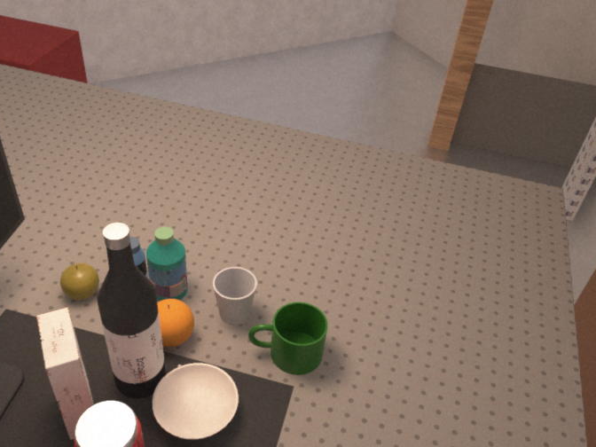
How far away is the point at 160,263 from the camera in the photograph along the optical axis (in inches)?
36.66

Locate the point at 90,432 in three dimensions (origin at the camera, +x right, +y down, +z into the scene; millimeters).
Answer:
(-235, 237, 651)

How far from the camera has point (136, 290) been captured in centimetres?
72.7

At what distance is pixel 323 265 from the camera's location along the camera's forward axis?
3.590ft

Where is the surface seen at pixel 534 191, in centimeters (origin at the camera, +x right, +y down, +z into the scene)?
(53.1, -7.3, 132.8)

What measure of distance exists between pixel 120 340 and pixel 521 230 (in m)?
0.848

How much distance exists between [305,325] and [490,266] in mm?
408

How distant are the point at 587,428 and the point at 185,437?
1142 millimetres

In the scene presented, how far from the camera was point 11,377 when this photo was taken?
0.849 meters

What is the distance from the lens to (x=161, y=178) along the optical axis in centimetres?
125.3

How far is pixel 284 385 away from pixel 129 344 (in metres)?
0.254

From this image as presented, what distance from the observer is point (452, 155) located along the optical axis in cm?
282.0

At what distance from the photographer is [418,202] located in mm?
1262

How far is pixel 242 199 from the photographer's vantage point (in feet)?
4.005

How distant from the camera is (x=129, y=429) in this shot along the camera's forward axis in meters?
0.658

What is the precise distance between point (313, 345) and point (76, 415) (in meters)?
0.343

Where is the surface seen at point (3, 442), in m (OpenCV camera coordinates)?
(-0.406, 0.301, 0.785)
